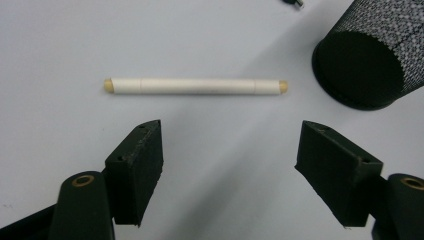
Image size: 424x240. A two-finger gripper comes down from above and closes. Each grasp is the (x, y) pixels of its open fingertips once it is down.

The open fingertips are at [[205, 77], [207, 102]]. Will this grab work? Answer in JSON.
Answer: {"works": true}

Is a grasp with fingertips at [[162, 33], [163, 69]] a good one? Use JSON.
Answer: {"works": false, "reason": "misses"}

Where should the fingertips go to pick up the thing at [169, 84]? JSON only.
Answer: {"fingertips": [[199, 73], [199, 107]]}

